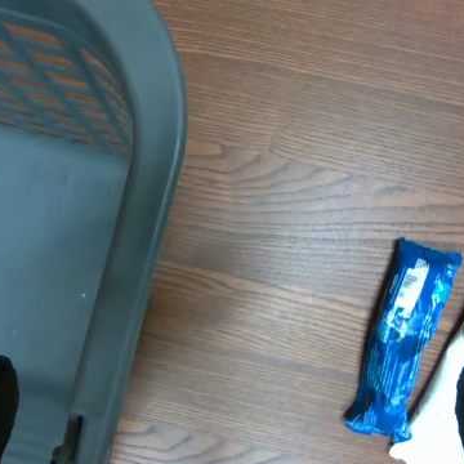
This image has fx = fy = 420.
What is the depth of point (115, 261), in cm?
12.9
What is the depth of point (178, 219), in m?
0.41
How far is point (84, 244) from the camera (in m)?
0.41
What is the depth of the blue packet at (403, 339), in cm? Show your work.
Real size ≈ 18.0 cm
Edges: (376, 433), (430, 249)
Apparent size = sqrt((430 - 376)^2 + (433 - 249)^2) = 192 px
Depth = focal length * real size / apparent size = 420 * 18.0 / 192 = 39.4 cm
